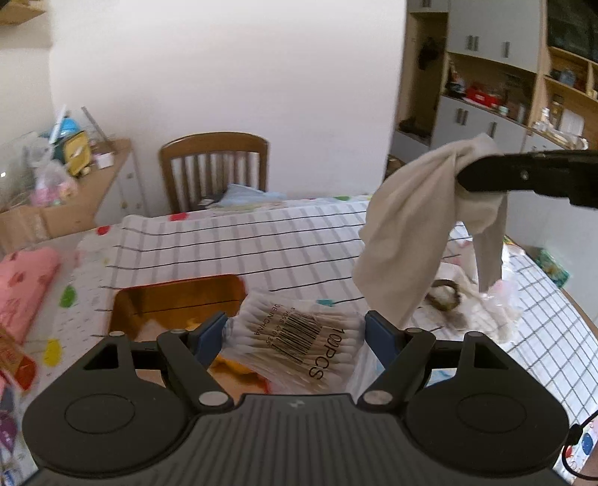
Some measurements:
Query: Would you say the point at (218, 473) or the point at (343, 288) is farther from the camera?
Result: The point at (343, 288).
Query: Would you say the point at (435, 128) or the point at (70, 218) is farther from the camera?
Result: The point at (435, 128).
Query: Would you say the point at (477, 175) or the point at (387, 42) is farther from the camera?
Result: The point at (387, 42).
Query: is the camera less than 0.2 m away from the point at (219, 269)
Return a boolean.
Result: False
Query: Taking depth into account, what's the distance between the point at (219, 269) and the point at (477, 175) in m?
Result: About 0.412 m.
